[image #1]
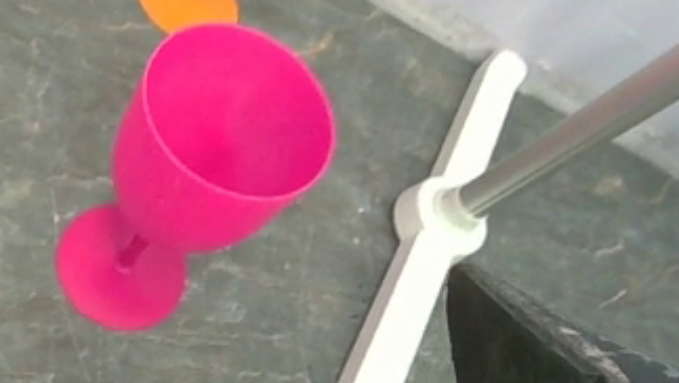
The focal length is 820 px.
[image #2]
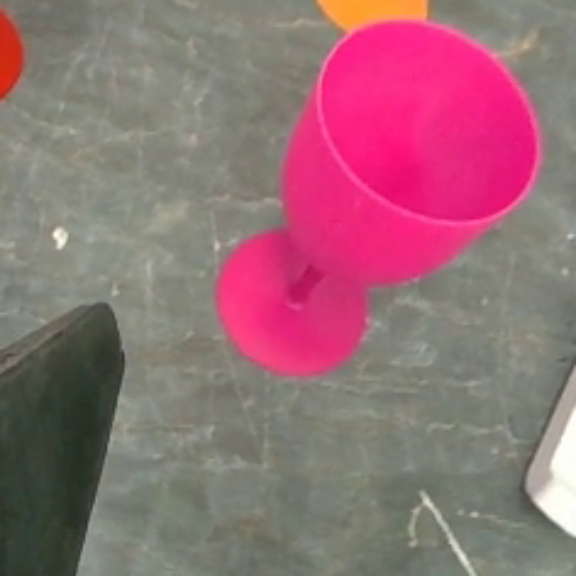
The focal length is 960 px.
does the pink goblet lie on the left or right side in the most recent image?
right
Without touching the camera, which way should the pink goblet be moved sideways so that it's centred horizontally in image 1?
right
